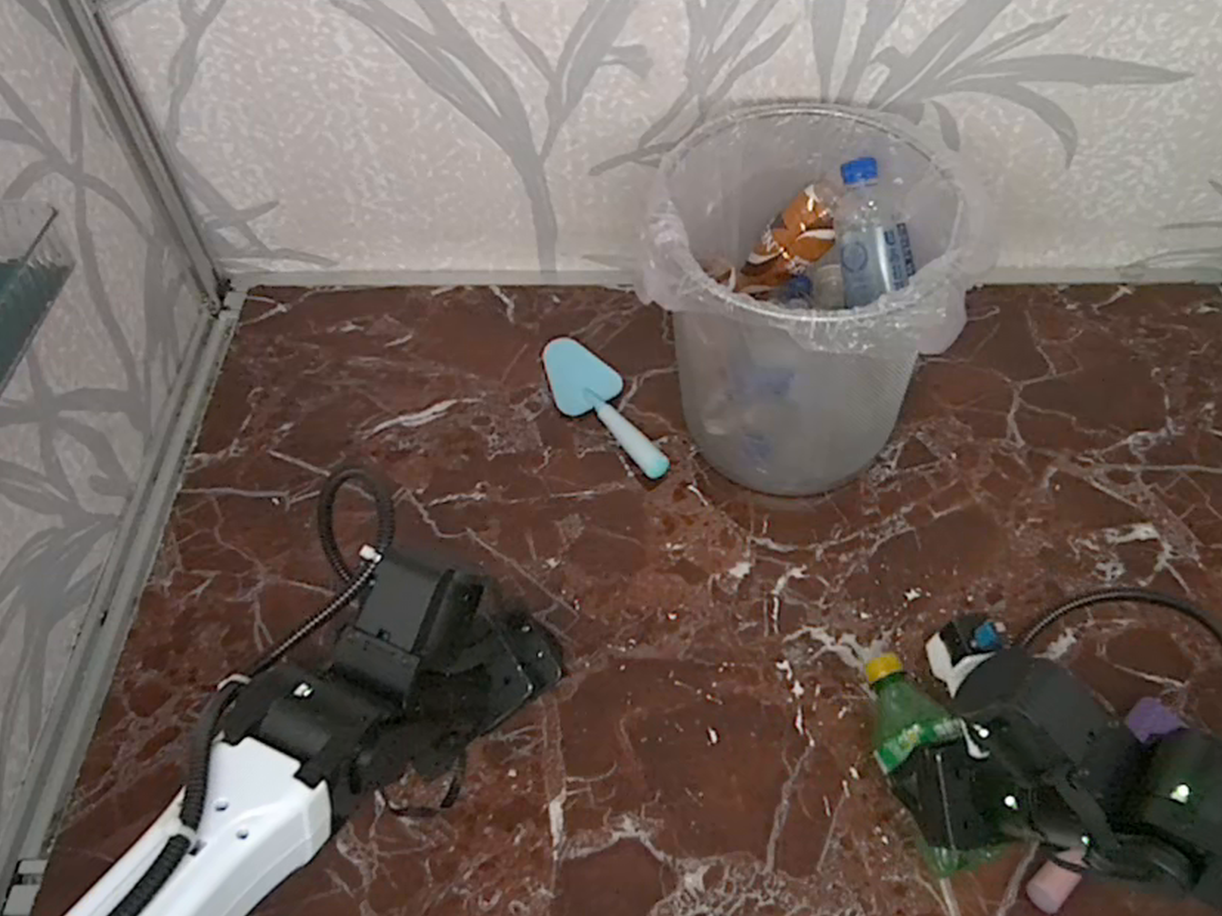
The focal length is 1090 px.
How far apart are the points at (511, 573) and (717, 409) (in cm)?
24.3
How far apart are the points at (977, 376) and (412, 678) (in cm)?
73.6
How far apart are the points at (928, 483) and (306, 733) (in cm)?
67.7
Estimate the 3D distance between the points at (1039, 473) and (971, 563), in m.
0.135
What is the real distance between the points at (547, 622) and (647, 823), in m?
0.197
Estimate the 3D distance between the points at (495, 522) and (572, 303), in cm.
29.3
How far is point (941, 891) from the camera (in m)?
0.824
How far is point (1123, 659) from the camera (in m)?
0.951
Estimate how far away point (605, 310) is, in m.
1.215
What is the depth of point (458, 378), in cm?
115.3
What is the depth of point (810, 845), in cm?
84.9
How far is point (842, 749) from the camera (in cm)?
89.4
